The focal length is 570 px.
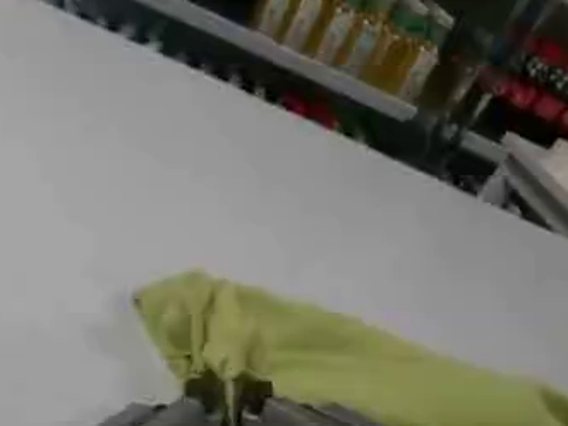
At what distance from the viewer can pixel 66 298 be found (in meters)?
0.239

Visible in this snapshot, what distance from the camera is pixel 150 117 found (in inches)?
17.69

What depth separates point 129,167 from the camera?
0.367 m

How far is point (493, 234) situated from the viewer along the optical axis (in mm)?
612

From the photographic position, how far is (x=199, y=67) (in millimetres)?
1446

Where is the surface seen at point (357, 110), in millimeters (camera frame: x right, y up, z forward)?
(187, 269, 1581)

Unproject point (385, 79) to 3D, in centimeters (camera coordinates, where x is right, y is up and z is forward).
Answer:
(22.5, 30.4, 138.4)

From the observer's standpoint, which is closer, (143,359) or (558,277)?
(143,359)

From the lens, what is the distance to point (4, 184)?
0.933 ft

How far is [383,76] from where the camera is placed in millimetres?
1381

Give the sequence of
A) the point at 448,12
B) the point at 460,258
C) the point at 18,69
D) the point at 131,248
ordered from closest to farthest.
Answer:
the point at 131,248
the point at 18,69
the point at 460,258
the point at 448,12

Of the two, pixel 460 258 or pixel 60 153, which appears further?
pixel 460 258

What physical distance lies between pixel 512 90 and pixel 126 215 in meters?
1.299

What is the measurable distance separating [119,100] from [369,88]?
0.992 m

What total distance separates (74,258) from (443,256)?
330 millimetres

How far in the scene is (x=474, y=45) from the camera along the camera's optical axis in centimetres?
130.2

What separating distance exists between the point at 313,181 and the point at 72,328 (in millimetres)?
302

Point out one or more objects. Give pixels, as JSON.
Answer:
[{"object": "lime T-shirt", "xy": [414, 402]}]
